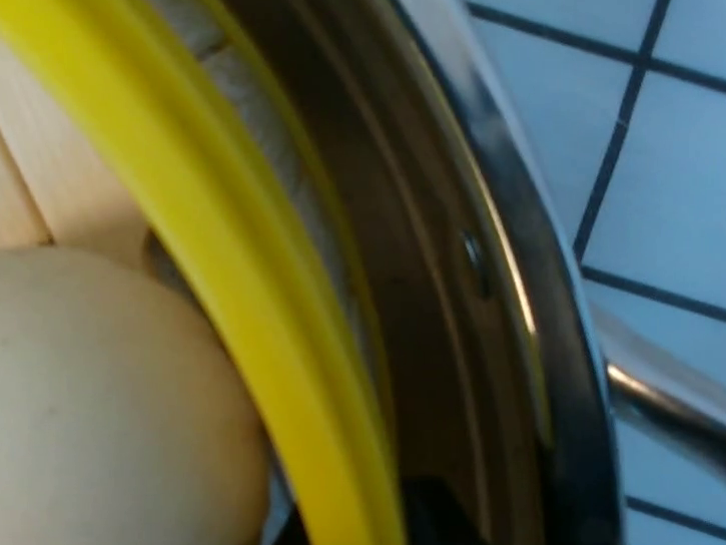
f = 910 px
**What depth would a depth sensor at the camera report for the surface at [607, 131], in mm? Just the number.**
169

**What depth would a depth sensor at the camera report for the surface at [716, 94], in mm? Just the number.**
167

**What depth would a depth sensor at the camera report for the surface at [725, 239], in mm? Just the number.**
169

